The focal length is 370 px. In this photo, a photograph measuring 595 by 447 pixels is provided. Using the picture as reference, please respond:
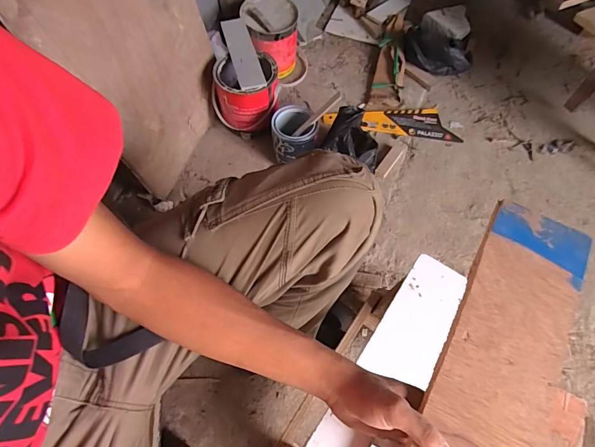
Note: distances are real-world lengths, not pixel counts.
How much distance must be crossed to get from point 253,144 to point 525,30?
0.961 m

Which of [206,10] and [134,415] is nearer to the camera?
[134,415]

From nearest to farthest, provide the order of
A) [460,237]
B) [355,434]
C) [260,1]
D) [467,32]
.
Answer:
[355,434] → [460,237] → [260,1] → [467,32]

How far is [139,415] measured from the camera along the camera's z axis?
0.413 meters

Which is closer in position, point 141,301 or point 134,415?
point 141,301

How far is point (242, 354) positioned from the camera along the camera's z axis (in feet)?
1.230

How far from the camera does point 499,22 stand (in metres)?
1.184

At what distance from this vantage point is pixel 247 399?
725 millimetres

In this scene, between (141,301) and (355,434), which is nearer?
(141,301)

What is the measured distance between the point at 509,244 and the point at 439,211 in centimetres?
47.4

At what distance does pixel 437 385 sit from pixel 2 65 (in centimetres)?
41.7

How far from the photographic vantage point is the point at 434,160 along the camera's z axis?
3.112ft

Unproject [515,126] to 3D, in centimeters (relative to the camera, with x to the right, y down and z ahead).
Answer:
(59.4, -26.4, 100.1)

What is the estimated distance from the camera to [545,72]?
108.2cm

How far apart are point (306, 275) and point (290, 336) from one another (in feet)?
0.245

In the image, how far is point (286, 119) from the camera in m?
0.873

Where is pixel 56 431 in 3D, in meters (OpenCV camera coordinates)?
(-0.252, 0.217, 0.383)

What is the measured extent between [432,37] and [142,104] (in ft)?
2.640

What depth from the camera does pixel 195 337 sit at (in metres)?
0.374

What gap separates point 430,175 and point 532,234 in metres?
0.528

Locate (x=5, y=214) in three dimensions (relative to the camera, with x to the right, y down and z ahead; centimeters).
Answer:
(-18.6, -0.6, 23.4)

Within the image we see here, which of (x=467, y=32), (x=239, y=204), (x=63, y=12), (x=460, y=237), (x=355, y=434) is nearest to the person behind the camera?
(x=239, y=204)

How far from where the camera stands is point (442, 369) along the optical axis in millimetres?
359
